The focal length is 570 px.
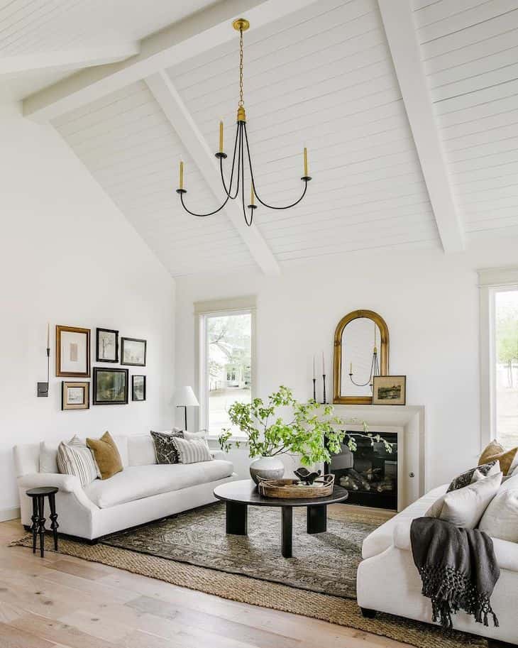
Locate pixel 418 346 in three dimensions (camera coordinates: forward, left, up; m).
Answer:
(5.63, -1.58, -0.22)

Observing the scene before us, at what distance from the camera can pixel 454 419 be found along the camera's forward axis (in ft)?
17.6

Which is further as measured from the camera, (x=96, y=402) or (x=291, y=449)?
(x=96, y=402)

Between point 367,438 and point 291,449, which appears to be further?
point 367,438

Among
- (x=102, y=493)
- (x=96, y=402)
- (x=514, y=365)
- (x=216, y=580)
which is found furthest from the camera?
(x=96, y=402)

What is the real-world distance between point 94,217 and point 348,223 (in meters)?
2.81

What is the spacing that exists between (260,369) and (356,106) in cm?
314

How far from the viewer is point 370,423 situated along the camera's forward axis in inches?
224

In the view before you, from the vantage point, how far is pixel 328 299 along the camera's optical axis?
625 centimetres

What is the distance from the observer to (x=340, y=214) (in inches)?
224

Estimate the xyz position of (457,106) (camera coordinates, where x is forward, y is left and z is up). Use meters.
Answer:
(4.34, -1.52, 1.67)

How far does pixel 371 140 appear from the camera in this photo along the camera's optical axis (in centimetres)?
489

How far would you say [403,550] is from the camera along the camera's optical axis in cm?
290

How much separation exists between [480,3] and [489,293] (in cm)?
252

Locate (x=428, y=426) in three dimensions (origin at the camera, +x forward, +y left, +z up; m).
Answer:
(5.48, -1.63, -0.99)

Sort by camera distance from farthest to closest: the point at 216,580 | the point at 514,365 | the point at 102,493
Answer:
the point at 514,365 → the point at 102,493 → the point at 216,580

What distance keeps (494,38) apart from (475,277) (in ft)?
7.13

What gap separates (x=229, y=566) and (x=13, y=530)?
213 centimetres

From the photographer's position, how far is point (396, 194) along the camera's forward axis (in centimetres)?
527

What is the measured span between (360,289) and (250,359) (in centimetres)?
165

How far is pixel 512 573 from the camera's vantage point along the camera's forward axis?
266 centimetres

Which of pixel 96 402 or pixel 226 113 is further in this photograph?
pixel 96 402

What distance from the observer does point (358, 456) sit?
19.0 ft
